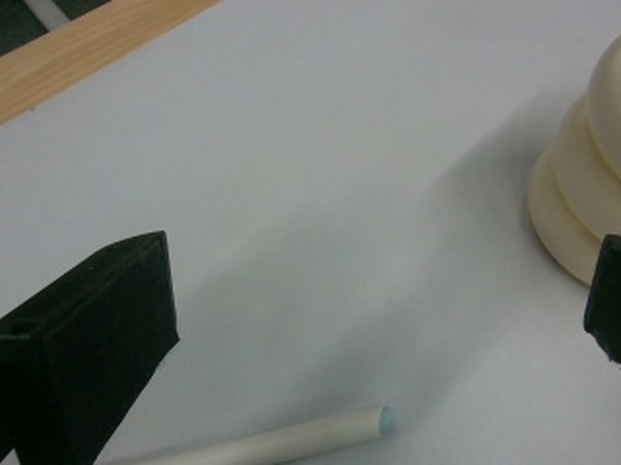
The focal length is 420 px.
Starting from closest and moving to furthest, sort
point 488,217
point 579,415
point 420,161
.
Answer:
point 579,415, point 488,217, point 420,161

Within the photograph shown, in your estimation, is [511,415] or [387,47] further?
[387,47]

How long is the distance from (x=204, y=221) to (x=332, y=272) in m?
0.078

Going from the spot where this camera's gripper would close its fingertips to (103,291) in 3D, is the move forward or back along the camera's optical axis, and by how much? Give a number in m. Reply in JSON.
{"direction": "back", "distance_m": 0.042}

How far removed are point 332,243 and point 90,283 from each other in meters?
0.163

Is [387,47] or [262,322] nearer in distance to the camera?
[262,322]

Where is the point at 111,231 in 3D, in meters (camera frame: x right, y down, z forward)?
(-0.110, 0.000, 0.241)

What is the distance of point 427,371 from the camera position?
0.629ft

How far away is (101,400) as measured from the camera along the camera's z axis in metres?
0.070

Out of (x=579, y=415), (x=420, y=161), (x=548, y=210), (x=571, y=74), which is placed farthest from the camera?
(x=571, y=74)

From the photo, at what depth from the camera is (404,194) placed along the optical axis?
9.32 inches

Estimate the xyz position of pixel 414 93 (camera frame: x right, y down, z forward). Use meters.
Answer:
(0.068, -0.091, 0.271)

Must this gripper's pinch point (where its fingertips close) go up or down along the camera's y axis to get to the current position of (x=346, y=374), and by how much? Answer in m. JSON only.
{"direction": "down", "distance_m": 0.058}

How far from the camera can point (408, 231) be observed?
0.226m

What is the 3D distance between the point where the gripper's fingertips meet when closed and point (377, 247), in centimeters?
11.2

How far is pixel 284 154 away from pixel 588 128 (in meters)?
0.159

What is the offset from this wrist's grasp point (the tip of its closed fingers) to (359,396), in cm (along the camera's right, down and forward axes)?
(0.5, 6.7, 7.7)

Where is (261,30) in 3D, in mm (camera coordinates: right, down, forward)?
(-36, -149, 312)

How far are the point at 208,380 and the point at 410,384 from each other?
9.3 centimetres

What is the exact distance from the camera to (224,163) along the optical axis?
257 millimetres

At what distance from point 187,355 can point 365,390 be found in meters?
0.086

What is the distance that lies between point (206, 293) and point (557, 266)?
182 millimetres

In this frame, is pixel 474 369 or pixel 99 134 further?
pixel 99 134

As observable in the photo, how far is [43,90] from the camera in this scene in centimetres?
32.6

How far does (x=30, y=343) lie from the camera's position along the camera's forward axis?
0.058 metres

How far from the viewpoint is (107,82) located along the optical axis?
0.975ft

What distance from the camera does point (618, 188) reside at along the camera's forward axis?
0.152 meters
